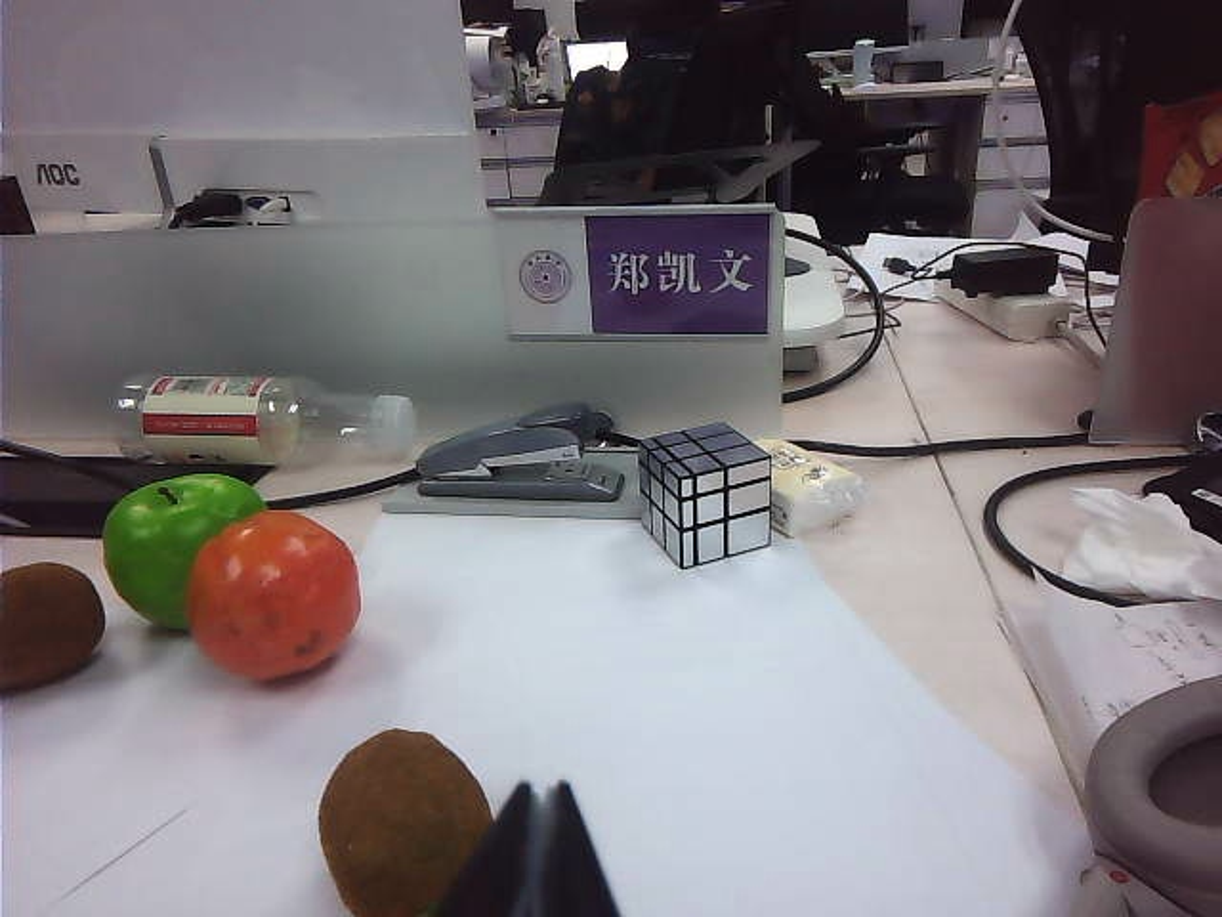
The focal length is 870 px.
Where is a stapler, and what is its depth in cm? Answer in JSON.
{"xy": [524, 457], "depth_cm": 56.0}
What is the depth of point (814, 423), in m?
0.657
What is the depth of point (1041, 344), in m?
0.782
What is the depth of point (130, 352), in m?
0.683
